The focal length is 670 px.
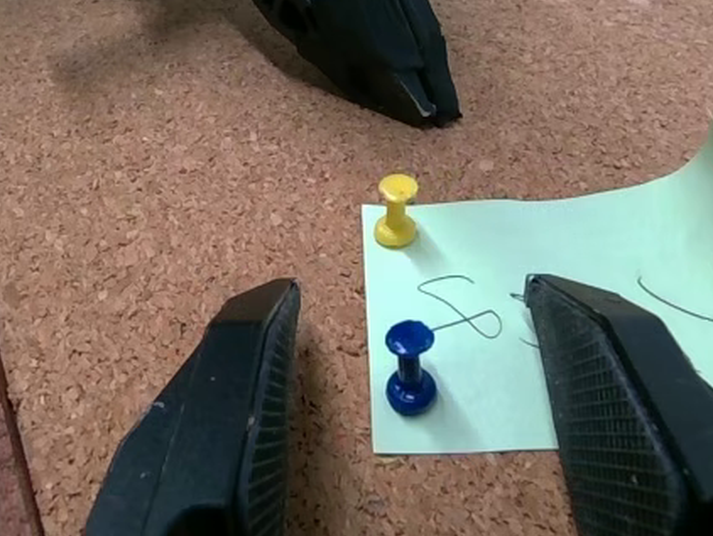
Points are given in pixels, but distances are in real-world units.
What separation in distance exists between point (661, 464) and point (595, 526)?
2.4 centimetres

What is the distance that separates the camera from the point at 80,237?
4.98 inches

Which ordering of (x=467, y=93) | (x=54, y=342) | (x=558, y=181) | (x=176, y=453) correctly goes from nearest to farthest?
1. (x=176, y=453)
2. (x=54, y=342)
3. (x=558, y=181)
4. (x=467, y=93)

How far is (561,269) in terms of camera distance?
0.119 metres

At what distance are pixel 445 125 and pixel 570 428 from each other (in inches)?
3.17

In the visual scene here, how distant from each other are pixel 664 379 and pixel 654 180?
0.076m

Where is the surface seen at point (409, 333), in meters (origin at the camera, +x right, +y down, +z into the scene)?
(0.008, 0.009, 0.095)

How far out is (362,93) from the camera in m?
0.150

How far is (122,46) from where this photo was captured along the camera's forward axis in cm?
17.2

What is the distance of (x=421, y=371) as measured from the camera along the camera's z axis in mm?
103

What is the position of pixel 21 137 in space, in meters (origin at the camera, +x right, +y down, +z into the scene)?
(-0.076, -0.029, 0.148)

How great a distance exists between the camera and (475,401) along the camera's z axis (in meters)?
0.102

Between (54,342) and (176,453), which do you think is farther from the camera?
(54,342)

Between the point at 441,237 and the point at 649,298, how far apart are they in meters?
0.037

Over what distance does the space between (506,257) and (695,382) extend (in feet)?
0.179

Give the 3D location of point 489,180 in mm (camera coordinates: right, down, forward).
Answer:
(27, -18, 135)

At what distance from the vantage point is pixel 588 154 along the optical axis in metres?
0.140

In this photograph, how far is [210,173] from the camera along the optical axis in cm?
13.8

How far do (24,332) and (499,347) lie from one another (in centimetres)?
8.0

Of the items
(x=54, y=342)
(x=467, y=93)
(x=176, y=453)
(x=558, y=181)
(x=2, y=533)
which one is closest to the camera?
(x=176, y=453)

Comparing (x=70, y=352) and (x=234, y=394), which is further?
(x=70, y=352)

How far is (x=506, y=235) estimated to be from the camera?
0.125 m
